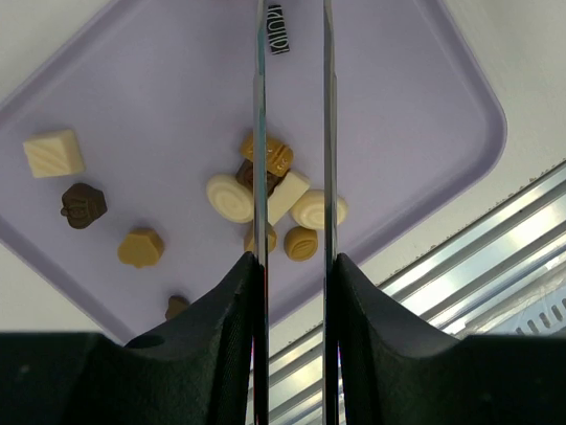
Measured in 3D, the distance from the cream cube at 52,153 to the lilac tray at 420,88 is 0.229 meters.
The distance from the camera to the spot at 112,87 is 0.253 meters.
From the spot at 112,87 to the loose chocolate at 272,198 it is 0.118 meters.
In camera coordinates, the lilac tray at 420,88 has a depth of 0.258 meters.
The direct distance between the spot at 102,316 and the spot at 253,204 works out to 0.141 meters.
